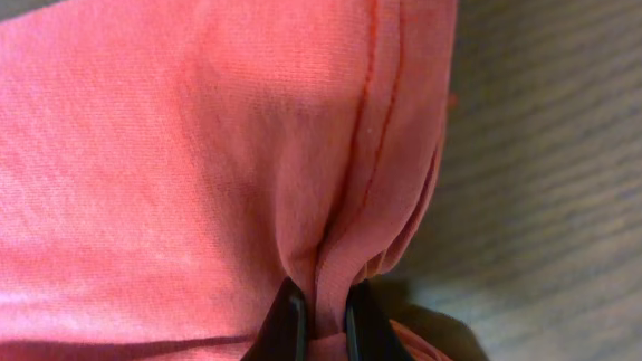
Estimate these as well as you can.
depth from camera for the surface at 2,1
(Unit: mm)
About 95 millimeters
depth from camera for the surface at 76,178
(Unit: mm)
About 98 millimeters
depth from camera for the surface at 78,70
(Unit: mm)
About 93 millimeters
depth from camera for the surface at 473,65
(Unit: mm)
About 90 millimeters
